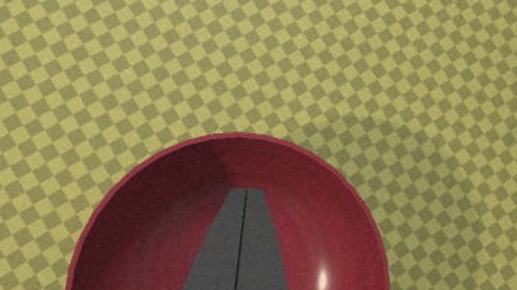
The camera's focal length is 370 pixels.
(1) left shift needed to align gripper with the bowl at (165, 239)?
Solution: Yes
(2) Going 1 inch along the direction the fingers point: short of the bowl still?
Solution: Yes
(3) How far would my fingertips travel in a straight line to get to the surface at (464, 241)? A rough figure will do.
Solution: About 8 inches
